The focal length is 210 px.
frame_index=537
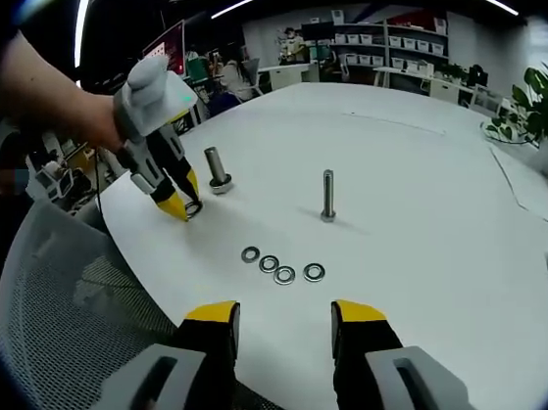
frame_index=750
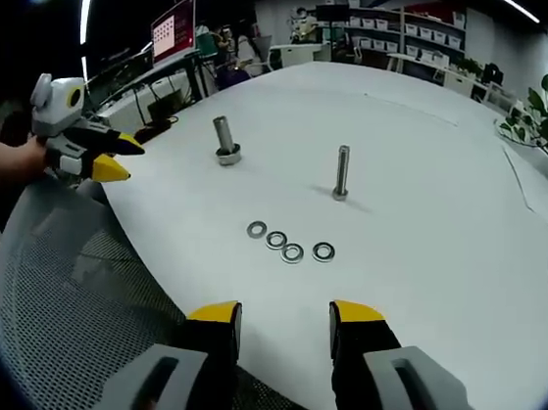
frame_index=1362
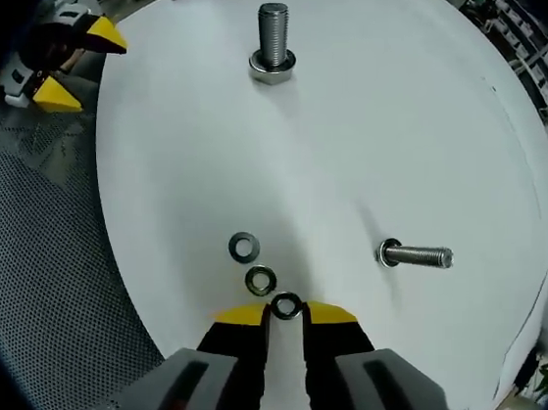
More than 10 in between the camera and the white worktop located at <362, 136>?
No

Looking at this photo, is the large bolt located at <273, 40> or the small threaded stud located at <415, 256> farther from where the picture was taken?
The large bolt

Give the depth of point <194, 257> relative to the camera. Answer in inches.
About 5.0 in

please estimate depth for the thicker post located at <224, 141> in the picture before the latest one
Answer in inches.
About 10.6 in

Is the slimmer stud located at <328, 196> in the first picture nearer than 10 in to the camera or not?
Yes

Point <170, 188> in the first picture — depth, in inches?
About 9.2 in

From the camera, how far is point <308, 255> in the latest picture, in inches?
About 5.0 in

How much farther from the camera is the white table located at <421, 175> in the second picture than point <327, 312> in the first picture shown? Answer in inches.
3.0 in

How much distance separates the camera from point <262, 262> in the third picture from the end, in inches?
About 7.9 in

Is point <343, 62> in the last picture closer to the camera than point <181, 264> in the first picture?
Yes

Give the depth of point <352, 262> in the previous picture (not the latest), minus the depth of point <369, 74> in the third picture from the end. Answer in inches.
-146.3 in

